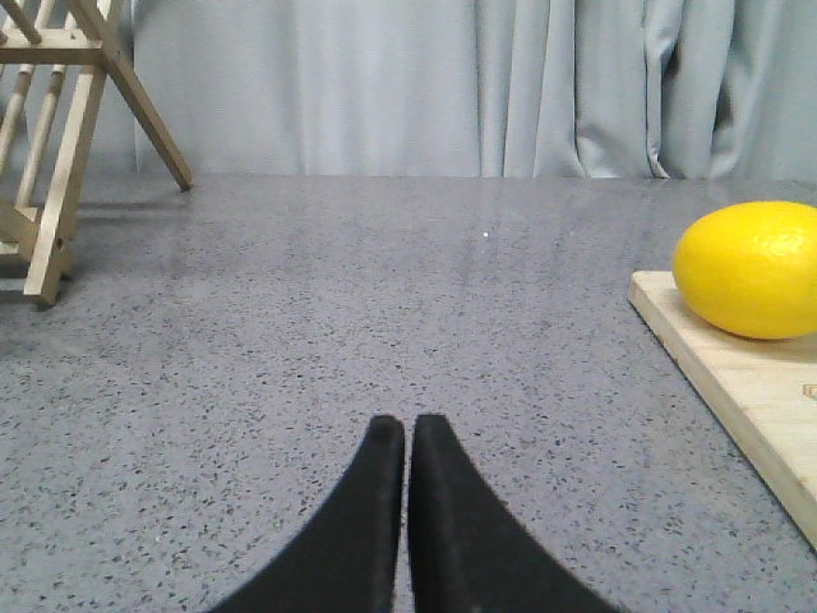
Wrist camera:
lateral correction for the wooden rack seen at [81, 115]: left
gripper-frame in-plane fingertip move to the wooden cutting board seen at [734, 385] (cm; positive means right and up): (14.1, -6.5)
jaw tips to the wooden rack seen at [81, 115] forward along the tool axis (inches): 13.1
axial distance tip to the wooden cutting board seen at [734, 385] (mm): 139
